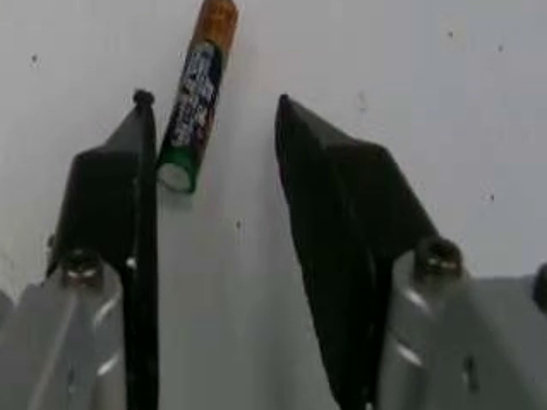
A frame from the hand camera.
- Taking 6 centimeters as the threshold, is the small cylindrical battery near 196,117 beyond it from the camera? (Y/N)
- Y
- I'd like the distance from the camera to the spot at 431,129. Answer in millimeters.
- Approximately 140 millimeters.
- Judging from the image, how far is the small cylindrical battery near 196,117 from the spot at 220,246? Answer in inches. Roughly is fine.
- I'd say 1 inch.
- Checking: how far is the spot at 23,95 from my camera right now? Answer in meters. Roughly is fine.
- Its depth is about 0.14 meters.
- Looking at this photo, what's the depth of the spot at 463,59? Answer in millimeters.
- It's roughly 150 millimeters from the lens.
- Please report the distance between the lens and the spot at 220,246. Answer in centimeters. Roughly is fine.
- Maybe 13 centimeters.
